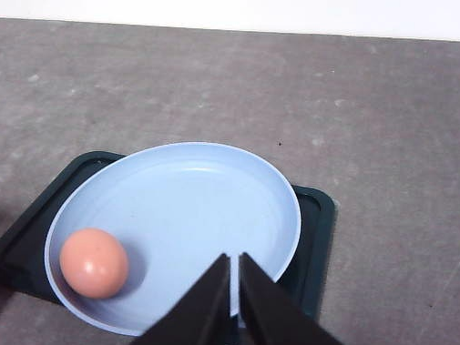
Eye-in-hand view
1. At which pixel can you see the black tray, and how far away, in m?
(316, 223), 0.353 m
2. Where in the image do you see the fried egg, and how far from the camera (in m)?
I don't see the fried egg anywhere in the frame.
